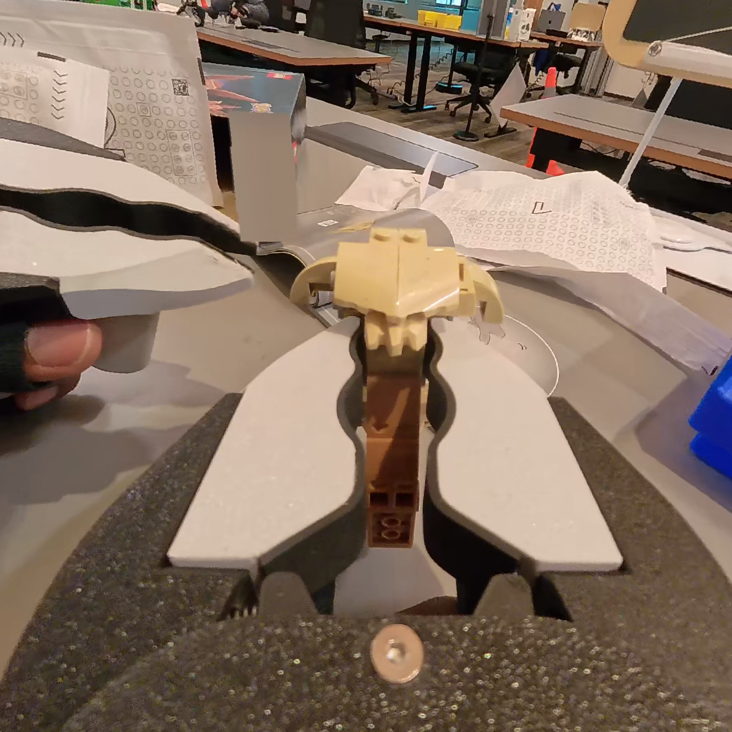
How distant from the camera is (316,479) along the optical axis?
7.7 cm

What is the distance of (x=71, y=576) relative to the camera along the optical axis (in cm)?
6.4

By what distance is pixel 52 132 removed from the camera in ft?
0.55

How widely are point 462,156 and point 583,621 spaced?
0.67 m

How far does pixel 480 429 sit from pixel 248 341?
0.22m

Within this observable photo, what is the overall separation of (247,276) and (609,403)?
0.22 m

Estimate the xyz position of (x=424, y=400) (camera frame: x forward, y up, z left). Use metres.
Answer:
(0.138, -0.011, -0.019)

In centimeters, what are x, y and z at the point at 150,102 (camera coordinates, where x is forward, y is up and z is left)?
(34.7, 20.6, 16.6)

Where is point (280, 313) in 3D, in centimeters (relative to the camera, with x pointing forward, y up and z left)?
(30.2, 3.7, 5.7)

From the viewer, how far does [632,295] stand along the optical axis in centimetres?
30.6

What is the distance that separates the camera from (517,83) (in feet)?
11.89

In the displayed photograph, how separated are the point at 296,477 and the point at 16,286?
0.340 feet

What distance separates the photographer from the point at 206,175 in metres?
0.39

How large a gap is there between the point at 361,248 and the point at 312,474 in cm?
6.4

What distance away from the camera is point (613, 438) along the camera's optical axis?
234 millimetres

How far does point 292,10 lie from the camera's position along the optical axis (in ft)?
12.09

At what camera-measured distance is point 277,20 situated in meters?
3.64
